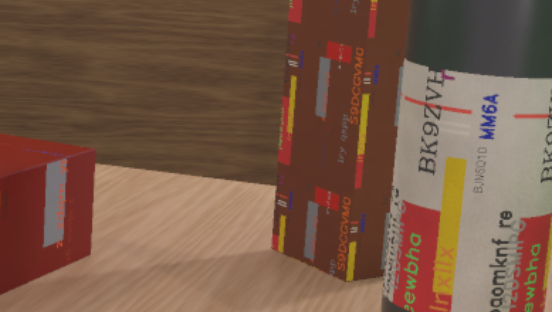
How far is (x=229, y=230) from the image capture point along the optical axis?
0.843 meters

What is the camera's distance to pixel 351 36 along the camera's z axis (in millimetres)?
729

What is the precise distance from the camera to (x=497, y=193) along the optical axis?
0.549m

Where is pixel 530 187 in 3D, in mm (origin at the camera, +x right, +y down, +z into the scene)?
(111, 14, 553)

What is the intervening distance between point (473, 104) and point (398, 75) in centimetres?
19.6

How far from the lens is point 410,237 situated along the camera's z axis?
568mm

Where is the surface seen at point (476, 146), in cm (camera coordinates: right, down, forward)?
(8.6, -0.4, 54.5)

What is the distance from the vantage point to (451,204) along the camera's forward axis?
553 millimetres

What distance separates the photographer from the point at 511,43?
21.10 inches

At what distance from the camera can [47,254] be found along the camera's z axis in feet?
2.356

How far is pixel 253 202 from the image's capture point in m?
0.925

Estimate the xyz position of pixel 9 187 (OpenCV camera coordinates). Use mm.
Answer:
(-138, 17, 673)

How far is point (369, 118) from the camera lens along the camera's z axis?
0.730 meters

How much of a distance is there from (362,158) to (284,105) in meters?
0.075
